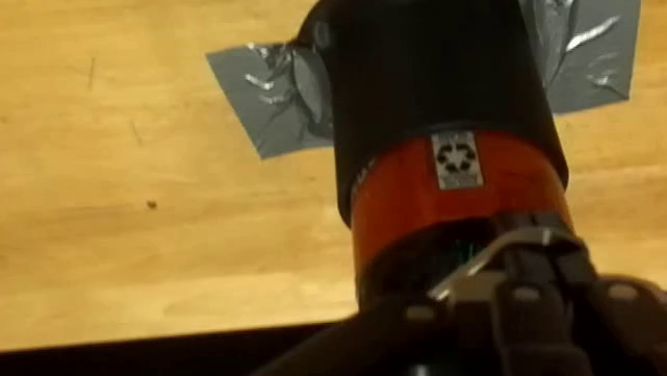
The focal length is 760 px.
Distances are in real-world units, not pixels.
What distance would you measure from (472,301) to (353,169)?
12.6 centimetres

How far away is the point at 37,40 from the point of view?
0.285 m

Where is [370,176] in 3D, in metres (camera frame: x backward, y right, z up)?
(-0.240, 0.012, 0.004)

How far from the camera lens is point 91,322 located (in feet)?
1.555

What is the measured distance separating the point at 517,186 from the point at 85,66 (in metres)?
0.172

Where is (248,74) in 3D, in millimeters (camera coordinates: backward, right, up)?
(-304, -33, 45)

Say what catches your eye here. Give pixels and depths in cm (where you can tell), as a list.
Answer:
- cup [458,184]: 22.3 cm
- rubber band [489,251]

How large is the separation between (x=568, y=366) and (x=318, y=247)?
32.3cm

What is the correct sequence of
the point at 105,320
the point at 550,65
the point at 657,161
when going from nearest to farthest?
the point at 550,65, the point at 657,161, the point at 105,320

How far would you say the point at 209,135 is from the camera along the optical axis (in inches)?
13.22

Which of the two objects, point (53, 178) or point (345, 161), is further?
point (53, 178)

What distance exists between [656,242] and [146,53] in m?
0.307

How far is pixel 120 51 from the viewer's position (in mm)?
292

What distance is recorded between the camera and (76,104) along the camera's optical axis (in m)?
0.315

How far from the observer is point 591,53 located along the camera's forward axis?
303mm

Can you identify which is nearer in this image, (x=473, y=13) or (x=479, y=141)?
(x=479, y=141)

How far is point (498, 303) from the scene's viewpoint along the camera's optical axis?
0.124 meters

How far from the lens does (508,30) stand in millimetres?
260
